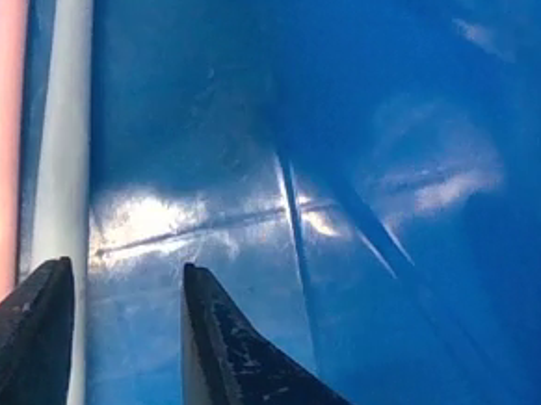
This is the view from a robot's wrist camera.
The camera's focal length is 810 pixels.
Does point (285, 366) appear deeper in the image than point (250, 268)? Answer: No.
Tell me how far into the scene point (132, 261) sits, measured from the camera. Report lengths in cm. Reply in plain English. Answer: In this image, the depth of point (132, 261) is roughly 17.3cm.
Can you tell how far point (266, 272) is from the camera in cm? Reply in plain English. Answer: In camera coordinates, point (266, 272) has a depth of 18.1cm.
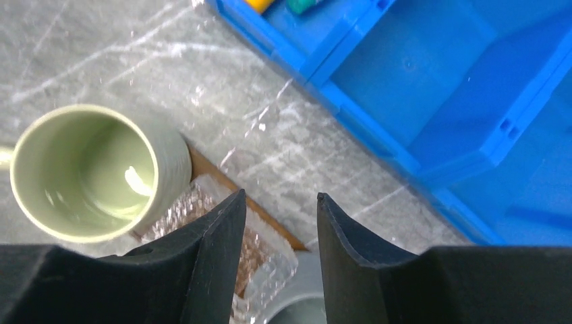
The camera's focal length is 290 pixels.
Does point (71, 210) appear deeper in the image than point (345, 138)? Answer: No.
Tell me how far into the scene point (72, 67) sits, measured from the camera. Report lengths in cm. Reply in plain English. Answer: In this image, the depth of point (72, 67) is roughly 29.3cm.
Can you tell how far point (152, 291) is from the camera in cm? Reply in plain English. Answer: In camera coordinates, point (152, 291) has a depth of 5.2cm.
